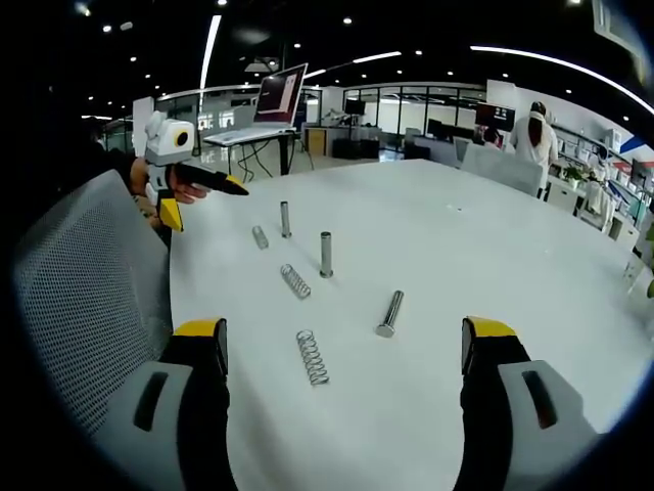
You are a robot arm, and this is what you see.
**i need the depth for the surface at [169, 293]
No need to be exact. Use a full sentence.**
In this image, the depth of the surface at [169, 293] is roughly 248 millimeters.

**Tell me: the surface at [444, 98] or the surface at [315, 264], which is nearer the camera? Use a full sentence.**
The surface at [444, 98] and the surface at [315, 264] differ in depth, and the closer of them is the surface at [315, 264].

**As seen in the photo, which lies farther from the camera: the surface at [410, 92] or the surface at [302, 352]? Use a full sentence.**
Between the surface at [410, 92] and the surface at [302, 352], the object deeper in the scene is the surface at [410, 92].

**Find the distance between the surface at [298, 286] and the camera. No need to be exact. Use a full sentence.**
The surface at [298, 286] lies at roughly 264 millimeters from the camera.

**Calculate the distance from the surface at [444, 98] to the surface at [315, 264]. No need to be exact. Use a full sentence.**
Going straight from the surface at [444, 98] to the surface at [315, 264] covers 5664 millimeters.

**Work out how far the surface at [207, 262] is from the camera's viewpoint. No need to be exact. Use a full sentence.**
The camera sees the surface at [207, 262] at a depth of 297 millimeters.

**How far is the surface at [410, 92] away from the surface at [207, 262]? No need to be exact. Use a full sentence.**
Between the surface at [410, 92] and the surface at [207, 262], the distance is 5987 millimeters.

